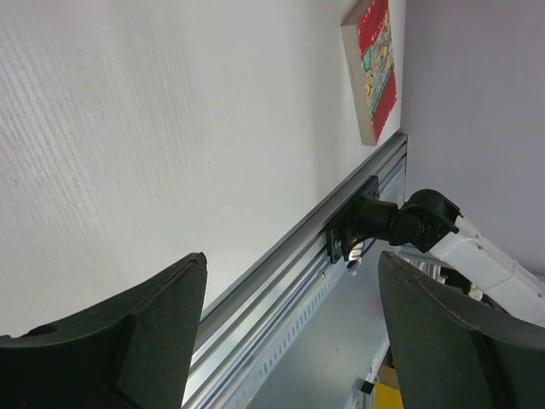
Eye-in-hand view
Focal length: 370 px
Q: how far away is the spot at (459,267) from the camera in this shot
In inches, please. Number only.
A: 20.0
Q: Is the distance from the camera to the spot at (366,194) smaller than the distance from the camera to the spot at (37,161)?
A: No.
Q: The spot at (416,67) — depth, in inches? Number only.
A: 29.1
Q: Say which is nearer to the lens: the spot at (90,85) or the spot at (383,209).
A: spot at (90,85)
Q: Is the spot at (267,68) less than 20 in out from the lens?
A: Yes.
